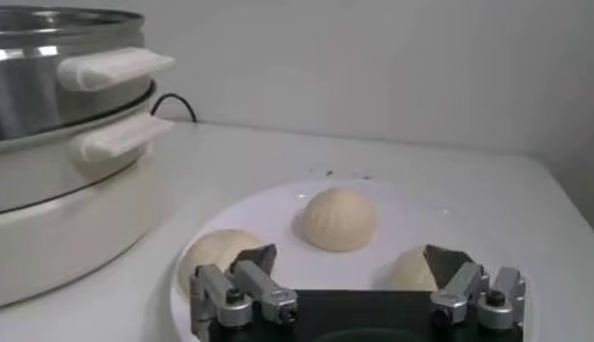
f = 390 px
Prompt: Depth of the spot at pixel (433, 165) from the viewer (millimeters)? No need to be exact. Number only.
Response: 633

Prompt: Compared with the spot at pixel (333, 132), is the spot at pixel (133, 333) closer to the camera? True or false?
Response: true

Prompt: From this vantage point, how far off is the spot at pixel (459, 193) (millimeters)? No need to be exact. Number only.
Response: 544

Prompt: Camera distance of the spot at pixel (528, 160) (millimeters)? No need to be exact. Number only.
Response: 640

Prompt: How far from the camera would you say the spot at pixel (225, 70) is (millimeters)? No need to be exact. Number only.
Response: 723

